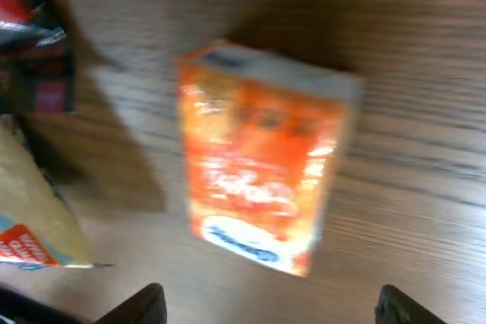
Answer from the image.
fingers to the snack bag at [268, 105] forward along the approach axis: 1.1 cm
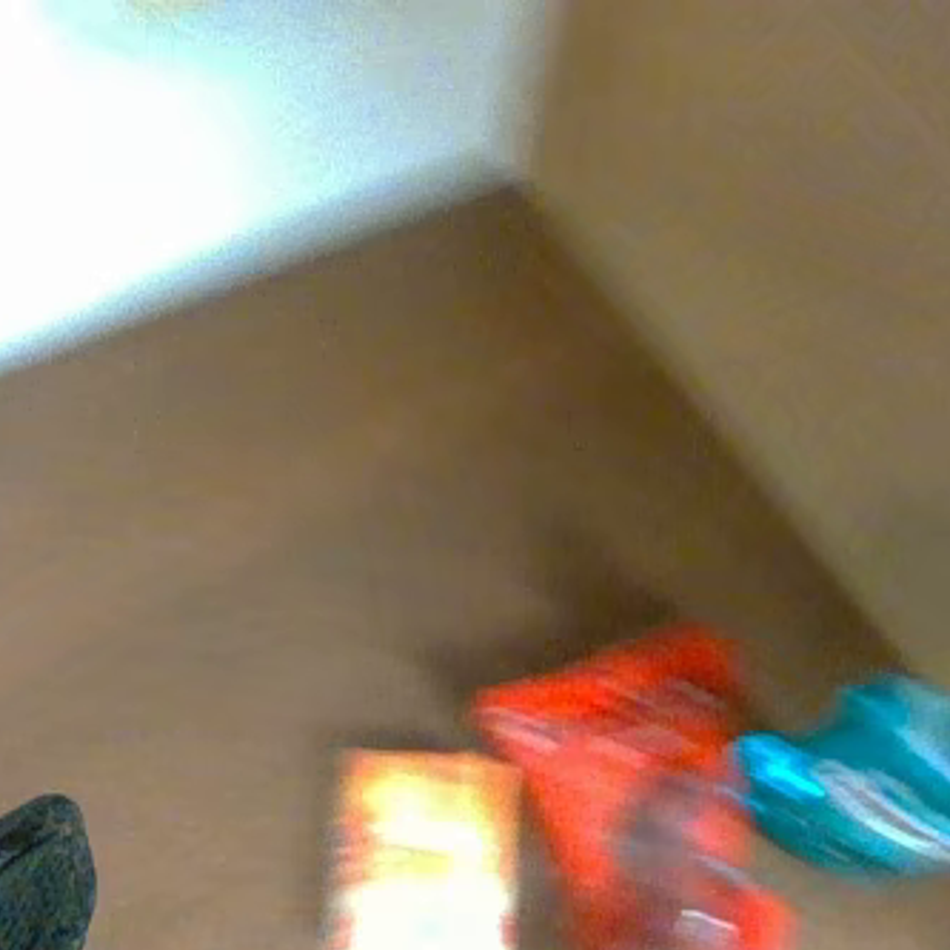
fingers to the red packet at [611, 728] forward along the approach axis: 25.1 cm
